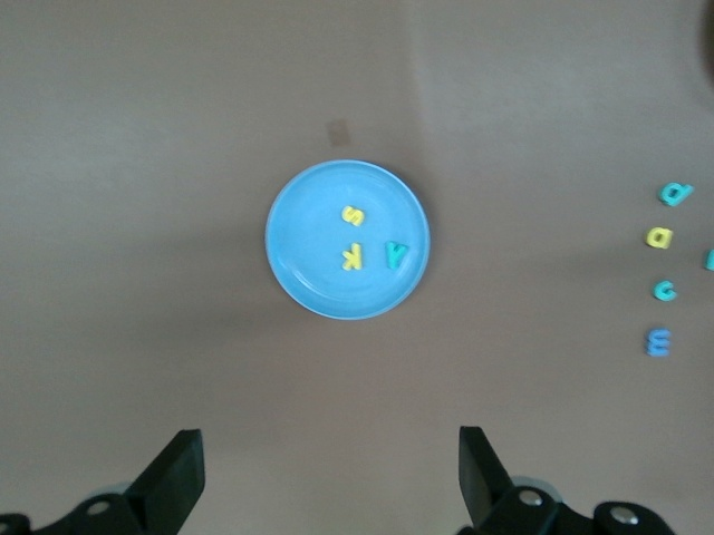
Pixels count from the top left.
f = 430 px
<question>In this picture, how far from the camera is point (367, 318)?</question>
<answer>57.7cm</answer>
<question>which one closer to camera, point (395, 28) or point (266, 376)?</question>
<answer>Point (395, 28)</answer>
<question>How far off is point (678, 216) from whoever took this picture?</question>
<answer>53.3cm</answer>
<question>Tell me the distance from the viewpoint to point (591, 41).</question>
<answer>48.6cm</answer>
